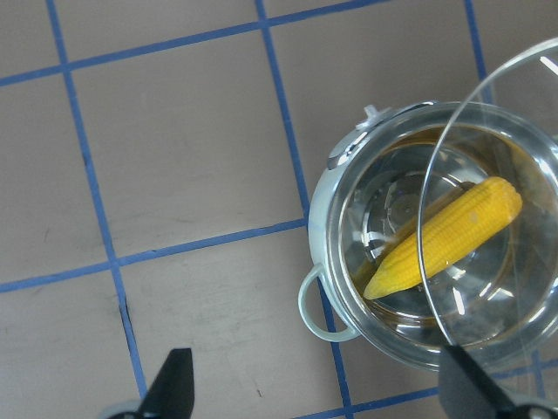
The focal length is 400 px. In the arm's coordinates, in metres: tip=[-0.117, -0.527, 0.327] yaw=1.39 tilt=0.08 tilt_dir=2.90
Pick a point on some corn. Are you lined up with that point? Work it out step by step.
Corn: at (489, 205)
Where the gripper would land: (290, 251)
Gap right in the image ≈ 0.190 m
Gap up in the image ≈ 0.054 m
Image right, in the arm's axes = (cos(yaw), sin(yaw)) = (cos(1.39), sin(1.39)) = (0.180, 0.984)
Image up, in the arm's axes = (-sin(yaw), cos(yaw)) = (-0.984, 0.180)
Move = gap right × image right + gap up × image up = 0.190 × (0.180, 0.984) + 0.054 × (-0.984, 0.180) = (-0.019, 0.197) m
Target = tip + move = (-0.117, -0.527) + (-0.019, 0.197) = (-0.136, -0.330) m
Length of the move = √((-0.019)² + 0.197²) = 0.198 m
Lined up (within 0.02 m)? 0.198 ≥ 0.02, so no
